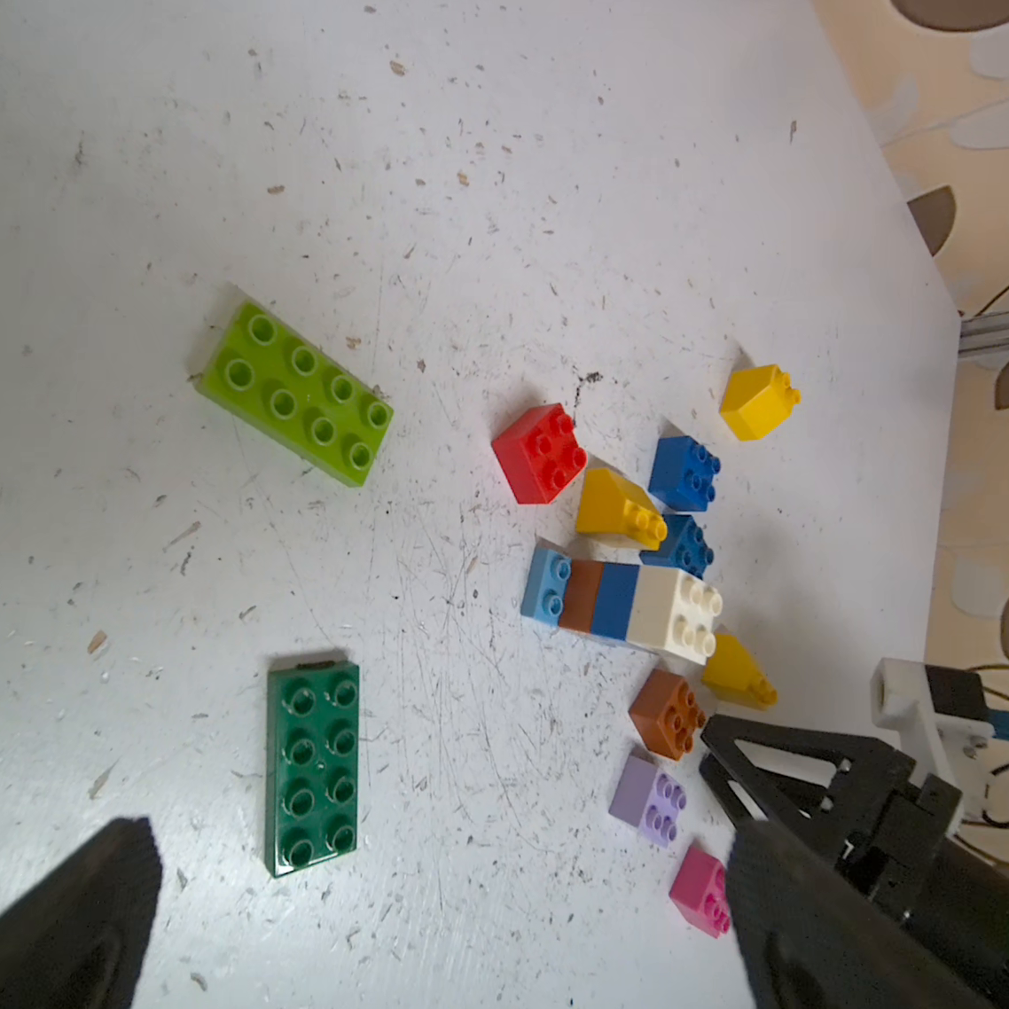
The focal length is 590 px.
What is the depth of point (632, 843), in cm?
33.0
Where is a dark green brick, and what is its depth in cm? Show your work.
Position in the image: (313, 695)
Edges: (269, 768), (357, 770)
Apparent span = sqrt((357 - 269)^2 + (770 - 768)^2) = 88 px
Actual span ≈ 3.2 cm
Distance from the camera = focal length * actual span / apparent span = 590 * 3.2 / 88 = 21.5 cm
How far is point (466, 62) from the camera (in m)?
0.257
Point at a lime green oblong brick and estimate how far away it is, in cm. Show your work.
Position in the image: (271, 377)
Edges: (221, 343), (381, 445)
Apparent span = sqrt((381 - 221)^2 + (445 - 343)^2) = 190 px
Actual span ≈ 6.3 cm
Distance from the camera = focal length * actual span / apparent span = 590 * 6.3 / 190 = 19.6 cm
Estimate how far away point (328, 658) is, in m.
0.219
